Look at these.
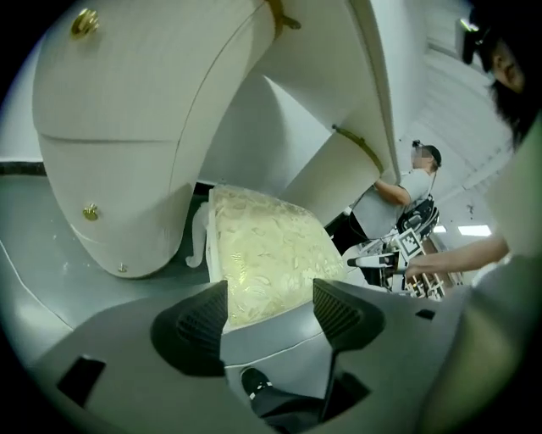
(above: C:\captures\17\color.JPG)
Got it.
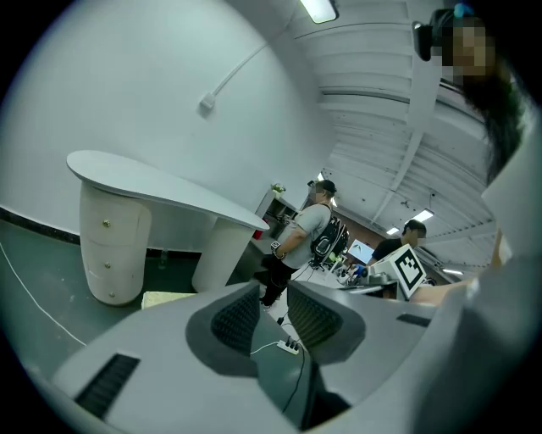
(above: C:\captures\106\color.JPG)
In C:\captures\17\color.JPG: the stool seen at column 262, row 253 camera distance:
0.18 m
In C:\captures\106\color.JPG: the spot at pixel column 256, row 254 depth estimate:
1.33 m
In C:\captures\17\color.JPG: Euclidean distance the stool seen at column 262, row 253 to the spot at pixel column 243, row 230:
0.05 m
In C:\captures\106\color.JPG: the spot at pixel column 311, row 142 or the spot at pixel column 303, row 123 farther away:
the spot at pixel column 311, row 142
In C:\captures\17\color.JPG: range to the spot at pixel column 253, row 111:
0.49 m
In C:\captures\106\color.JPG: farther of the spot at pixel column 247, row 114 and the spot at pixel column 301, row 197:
the spot at pixel column 301, row 197
